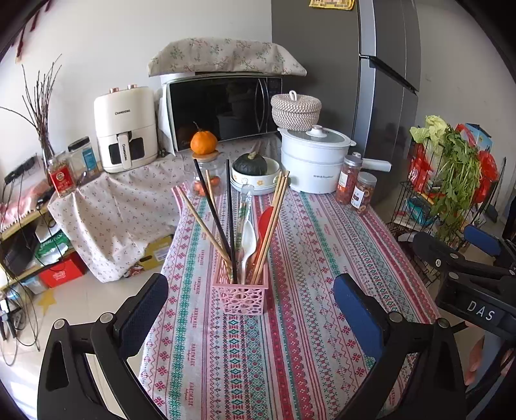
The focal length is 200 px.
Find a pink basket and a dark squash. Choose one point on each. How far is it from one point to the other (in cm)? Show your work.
Pink basket: pixel (239, 299), depth ≈ 28.4 cm
Dark squash: pixel (251, 163), depth ≈ 57.4 cm
Difference in the image plane ≈ 28.5 cm
Depth difference = 57.4 - 28.4 = 29.0 cm
Total distance = √(difference in the image plane² + depth difference²) = √(28.5² + 29.0²) = 40.7 cm
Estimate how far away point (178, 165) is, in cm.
68.5
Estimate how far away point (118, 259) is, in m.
0.603
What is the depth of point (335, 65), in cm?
58.6
